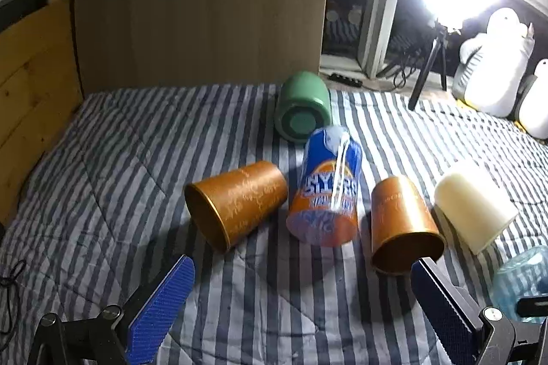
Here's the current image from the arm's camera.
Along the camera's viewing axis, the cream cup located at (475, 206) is 24.2 centimetres out.
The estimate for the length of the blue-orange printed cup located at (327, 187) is 13.1 centimetres.
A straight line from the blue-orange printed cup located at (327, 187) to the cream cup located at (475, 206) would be 16.8 centimetres long.
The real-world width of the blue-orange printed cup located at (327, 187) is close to 6.1 centimetres.
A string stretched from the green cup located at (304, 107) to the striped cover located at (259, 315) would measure 24.9 centimetres.
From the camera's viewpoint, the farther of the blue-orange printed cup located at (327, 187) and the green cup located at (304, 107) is the green cup.
